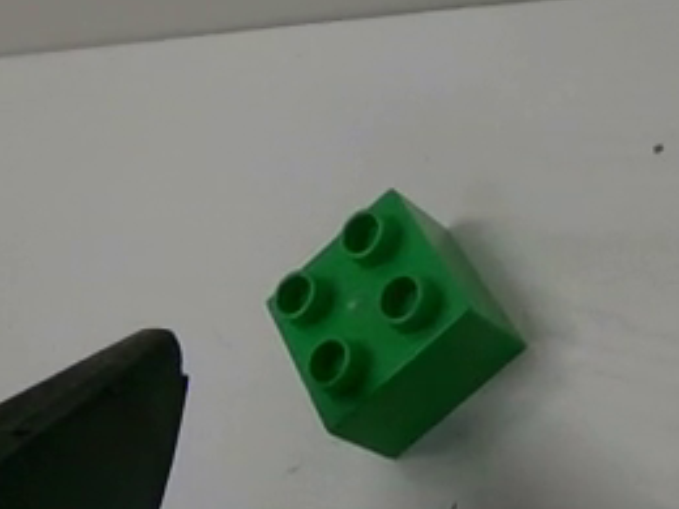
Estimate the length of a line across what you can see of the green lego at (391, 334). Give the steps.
Real size ≈ 3.6 cm
Edge pixels: (322, 252), (452, 408)
Apparent size = √((452 - 322)² + (408 - 252)²) = 203 px
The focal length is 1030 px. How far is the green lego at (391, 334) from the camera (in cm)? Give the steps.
Distance = focal length × real size / apparent size = 1030 × 3.6 / 203 = 18.3 cm
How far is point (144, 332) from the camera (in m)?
0.142
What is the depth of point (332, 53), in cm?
23.6
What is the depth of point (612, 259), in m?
0.175
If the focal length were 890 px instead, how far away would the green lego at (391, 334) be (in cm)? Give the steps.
Distance = focal length × real size / apparent size = 890 × 3.6 / 203 = 15.8 cm
